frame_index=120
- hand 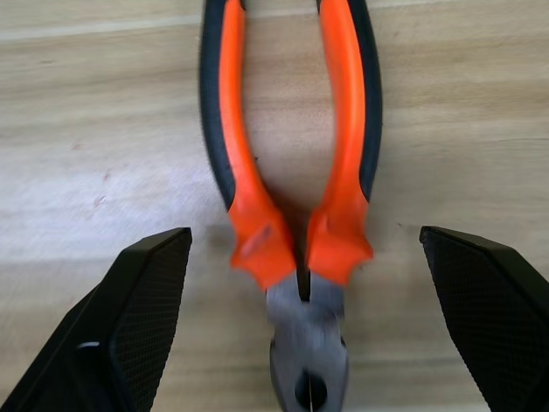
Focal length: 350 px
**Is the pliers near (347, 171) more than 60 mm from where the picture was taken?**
yes

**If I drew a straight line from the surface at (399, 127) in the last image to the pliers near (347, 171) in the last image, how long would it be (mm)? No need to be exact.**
31

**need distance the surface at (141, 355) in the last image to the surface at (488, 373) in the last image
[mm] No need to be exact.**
71

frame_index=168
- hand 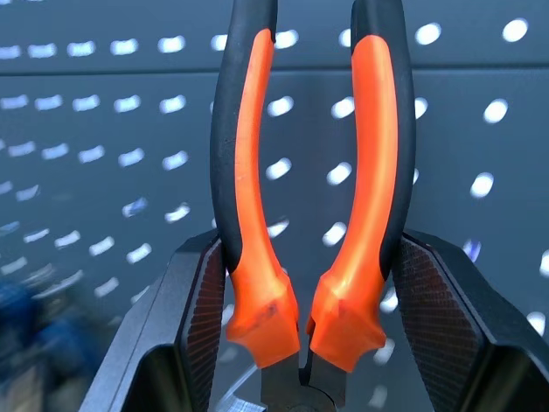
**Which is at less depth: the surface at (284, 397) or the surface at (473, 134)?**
surface at (284, 397)

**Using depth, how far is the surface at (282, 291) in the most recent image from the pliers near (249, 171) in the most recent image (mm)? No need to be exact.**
29

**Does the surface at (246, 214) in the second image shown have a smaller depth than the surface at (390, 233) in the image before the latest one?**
yes

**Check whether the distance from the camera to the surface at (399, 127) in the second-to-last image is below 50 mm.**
no

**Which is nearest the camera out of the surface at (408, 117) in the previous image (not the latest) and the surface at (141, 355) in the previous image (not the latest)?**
surface at (141, 355) in the previous image (not the latest)

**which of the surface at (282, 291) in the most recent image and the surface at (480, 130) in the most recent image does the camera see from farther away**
surface at (480, 130) in the most recent image

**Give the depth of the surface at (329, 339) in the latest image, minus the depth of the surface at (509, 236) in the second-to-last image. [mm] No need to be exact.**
-33

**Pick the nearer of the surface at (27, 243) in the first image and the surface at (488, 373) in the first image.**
surface at (488, 373) in the first image

